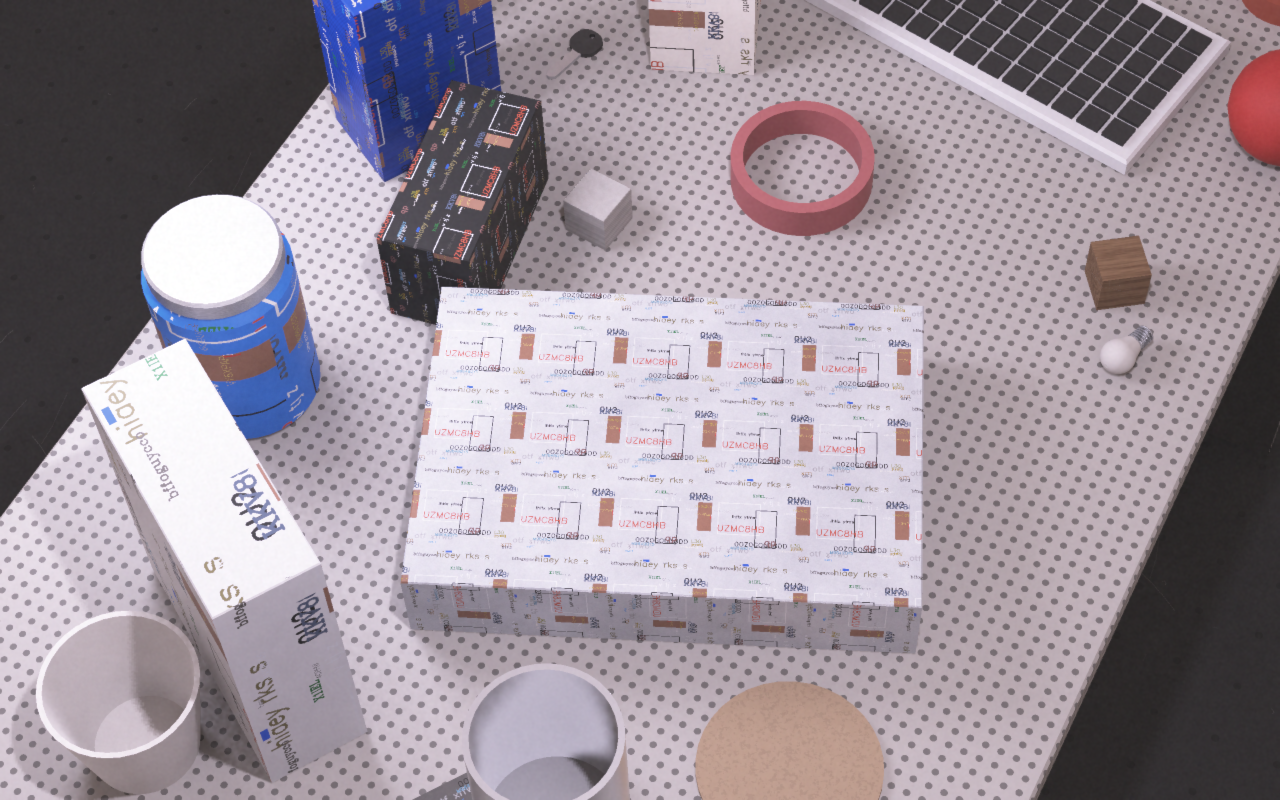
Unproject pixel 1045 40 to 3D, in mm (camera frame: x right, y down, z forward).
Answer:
(268, -237, 1610)

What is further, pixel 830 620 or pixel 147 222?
pixel 147 222

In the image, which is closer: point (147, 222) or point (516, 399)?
point (516, 399)

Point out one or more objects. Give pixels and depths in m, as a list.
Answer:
- box (464, 199): 1.472 m
- bulb (1124, 350): 1.468 m

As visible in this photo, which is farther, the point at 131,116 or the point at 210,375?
the point at 131,116

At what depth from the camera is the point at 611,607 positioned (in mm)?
1362

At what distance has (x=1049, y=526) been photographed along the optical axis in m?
1.43

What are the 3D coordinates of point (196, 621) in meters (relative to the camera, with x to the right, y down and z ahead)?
(-0.236, 0.118, 1.297)

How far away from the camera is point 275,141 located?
99.90 inches

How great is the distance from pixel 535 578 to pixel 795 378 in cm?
19.8

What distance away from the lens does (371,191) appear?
1.58 meters

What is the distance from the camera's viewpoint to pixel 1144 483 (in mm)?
1441

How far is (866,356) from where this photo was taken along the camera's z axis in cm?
142.9

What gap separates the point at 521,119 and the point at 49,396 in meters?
1.01

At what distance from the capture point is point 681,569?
135.4cm

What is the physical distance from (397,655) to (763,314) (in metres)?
0.29

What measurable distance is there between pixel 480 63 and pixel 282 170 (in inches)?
5.99

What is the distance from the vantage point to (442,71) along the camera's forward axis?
1532 millimetres
